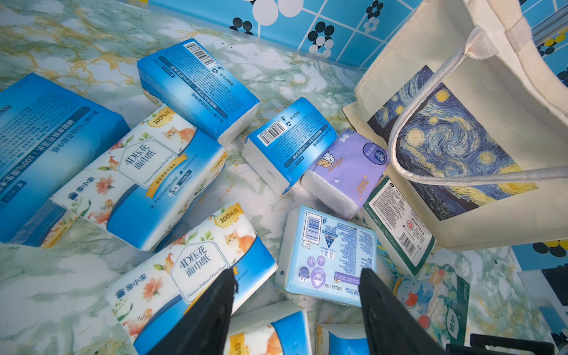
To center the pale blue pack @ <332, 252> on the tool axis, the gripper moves 0.054 meters right and 0.134 meters down.
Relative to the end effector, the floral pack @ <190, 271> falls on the left.
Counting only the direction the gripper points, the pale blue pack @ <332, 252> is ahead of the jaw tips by 0.132 meters.
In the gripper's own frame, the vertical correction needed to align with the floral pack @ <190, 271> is 0.082 meters down.
